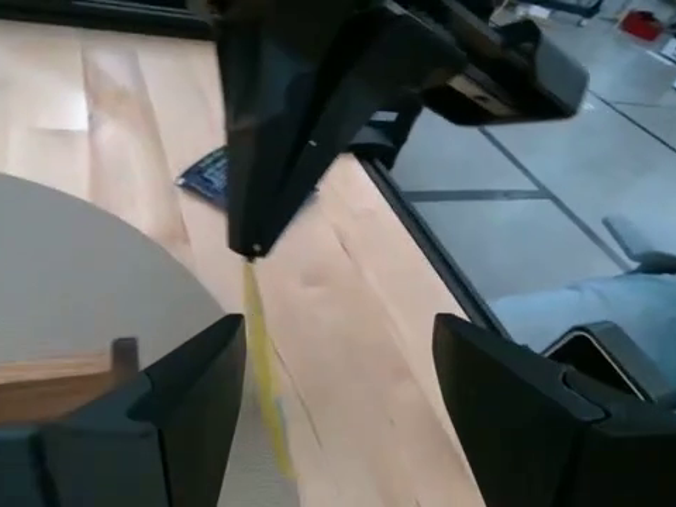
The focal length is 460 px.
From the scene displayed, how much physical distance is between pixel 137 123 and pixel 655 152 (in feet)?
12.314

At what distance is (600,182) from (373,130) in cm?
265.8

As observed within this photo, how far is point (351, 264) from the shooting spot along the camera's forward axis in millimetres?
279

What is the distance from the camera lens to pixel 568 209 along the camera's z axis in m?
2.286

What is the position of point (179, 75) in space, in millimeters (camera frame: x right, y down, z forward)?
(-136, -152, 380)

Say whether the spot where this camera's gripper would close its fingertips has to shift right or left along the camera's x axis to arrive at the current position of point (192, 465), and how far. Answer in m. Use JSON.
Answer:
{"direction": "left", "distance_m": 0.023}

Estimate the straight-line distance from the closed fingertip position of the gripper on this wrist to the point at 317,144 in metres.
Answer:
0.056

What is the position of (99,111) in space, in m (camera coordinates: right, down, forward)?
(-0.170, -0.101, 0.310)

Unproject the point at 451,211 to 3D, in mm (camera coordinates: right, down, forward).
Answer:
(466, -172, 1944)

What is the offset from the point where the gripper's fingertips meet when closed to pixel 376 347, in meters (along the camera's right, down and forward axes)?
(0.019, 0.029, 0.131)

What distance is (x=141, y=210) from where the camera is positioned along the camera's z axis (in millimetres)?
256

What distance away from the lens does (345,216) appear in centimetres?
31.3

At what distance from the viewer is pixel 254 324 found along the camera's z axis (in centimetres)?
22.3

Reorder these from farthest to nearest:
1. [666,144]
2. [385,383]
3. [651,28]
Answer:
[651,28] → [666,144] → [385,383]

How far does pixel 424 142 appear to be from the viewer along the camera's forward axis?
2335mm

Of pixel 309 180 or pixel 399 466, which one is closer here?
pixel 309 180

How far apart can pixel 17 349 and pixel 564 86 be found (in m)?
0.228

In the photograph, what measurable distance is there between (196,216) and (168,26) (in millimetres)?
262

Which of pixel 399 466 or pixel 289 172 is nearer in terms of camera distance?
pixel 289 172

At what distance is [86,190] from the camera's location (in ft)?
0.830

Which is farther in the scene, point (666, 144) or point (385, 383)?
point (666, 144)

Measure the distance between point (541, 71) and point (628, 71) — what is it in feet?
17.204

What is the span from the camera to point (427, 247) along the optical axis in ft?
1.038

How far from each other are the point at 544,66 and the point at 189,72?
325 millimetres

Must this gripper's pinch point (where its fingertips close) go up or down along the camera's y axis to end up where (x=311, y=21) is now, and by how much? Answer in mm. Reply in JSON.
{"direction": "up", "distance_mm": 80}

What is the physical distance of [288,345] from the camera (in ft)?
0.732

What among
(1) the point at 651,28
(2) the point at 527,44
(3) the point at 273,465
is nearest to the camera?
(2) the point at 527,44
